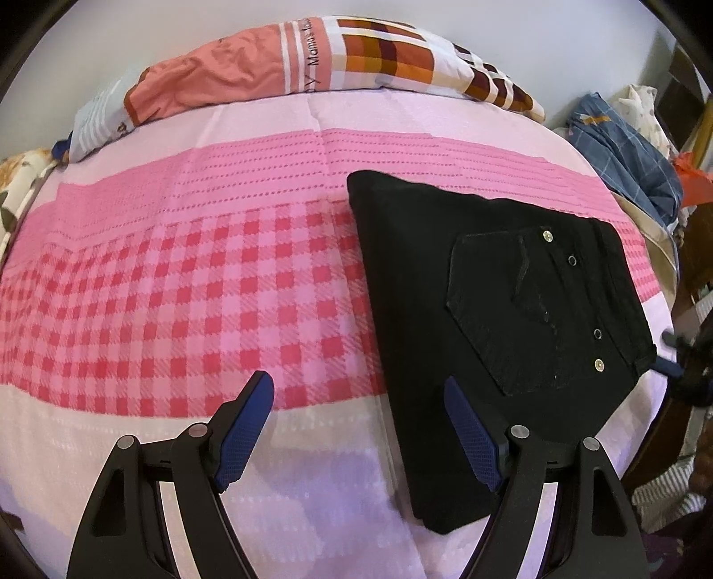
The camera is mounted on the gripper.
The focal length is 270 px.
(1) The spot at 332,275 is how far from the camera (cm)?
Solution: Roughly 18.7 centimetres from the viewpoint.
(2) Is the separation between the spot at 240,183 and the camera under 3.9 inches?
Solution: no
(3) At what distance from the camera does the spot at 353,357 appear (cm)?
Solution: The depth is 16.3 centimetres.
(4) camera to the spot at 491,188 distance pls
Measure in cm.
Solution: Roughly 26.8 centimetres.
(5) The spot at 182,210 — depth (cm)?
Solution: I'd say 20.2 centimetres.
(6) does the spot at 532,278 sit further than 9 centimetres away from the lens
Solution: yes
